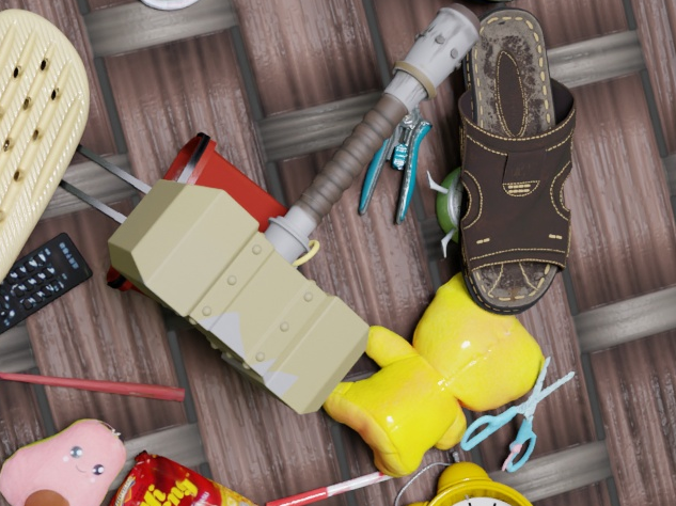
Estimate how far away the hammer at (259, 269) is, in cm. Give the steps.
Edge pixels: (465, 8), (204, 337)
Actual size across the line of sight: about 32.2 cm
Size in pixels = sqrt((465 - 204)^2 + (337 - 8)^2) = 420 px
Focal length: about 980 px
Distance from the camera = focal length * actual size / size in pixels = 980 * 32.2 / 420 = 75.1 cm
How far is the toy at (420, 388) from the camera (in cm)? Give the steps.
Edge pixels: (355, 431), (515, 316)
Actual size across the line of sight: about 17.6 cm
Size in pixels = sqrt((515 - 355)^2 + (431 - 316)^2) = 197 px
Distance from the camera = focal length * actual size / size in pixels = 980 * 17.6 / 197 = 87.6 cm
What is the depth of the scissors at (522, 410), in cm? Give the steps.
Edge pixels: (570, 371), (515, 472)
Actual size across the line of sight: about 10.5 cm
Size in pixels = sqrt((570 - 515)^2 + (472 - 371)^2) = 115 px
Distance from the camera = focal length * actual size / size in pixels = 980 * 10.5 / 115 = 89.5 cm
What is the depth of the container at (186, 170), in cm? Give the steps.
Edge pixels: (106, 281), (280, 203)
Actual size across the line of sight: about 16.1 cm
Size in pixels = sqrt((280 - 106)^2 + (281 - 203)^2) = 191 px
Distance from the camera = focal length * actual size / size in pixels = 980 * 16.1 / 191 = 82.6 cm
